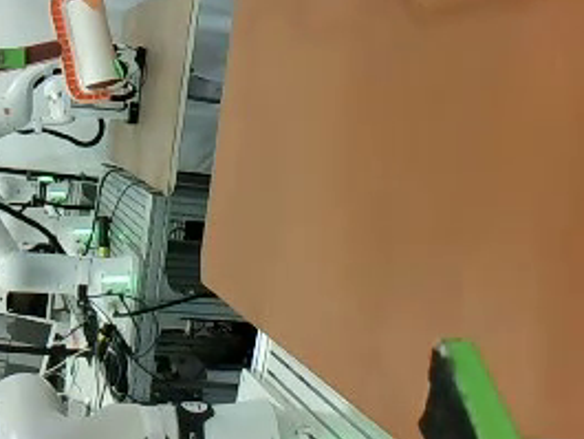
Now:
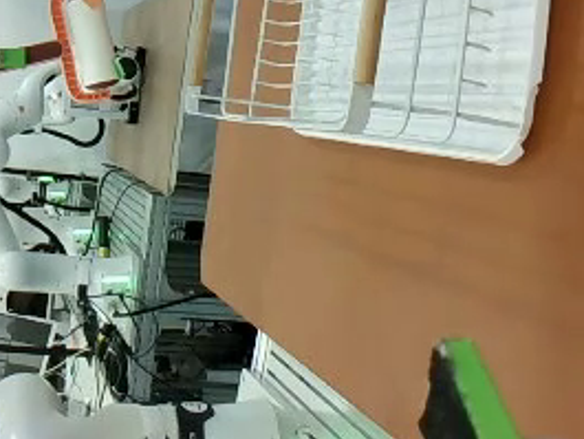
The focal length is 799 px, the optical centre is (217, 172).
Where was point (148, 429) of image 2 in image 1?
[148, 429]
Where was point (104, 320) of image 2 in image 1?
[104, 320]
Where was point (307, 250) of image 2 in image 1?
[307, 249]
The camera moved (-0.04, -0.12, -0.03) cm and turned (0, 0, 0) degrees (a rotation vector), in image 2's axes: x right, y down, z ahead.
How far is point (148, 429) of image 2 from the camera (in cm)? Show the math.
Same point in image 1: (148, 429)
Lens distortion: too large to triangulate
Depth by eye ≈ 101.2 cm
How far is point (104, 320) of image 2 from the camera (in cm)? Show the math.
Same point in image 1: (104, 320)
Lens distortion: small
Without the rotation = (104, 320) rotated by (0, 0, 0) degrees = (104, 320)
Disparity in x = 104 − 104 = 0 px, too small to triangulate
Depth by eye ≈ 239.5 cm
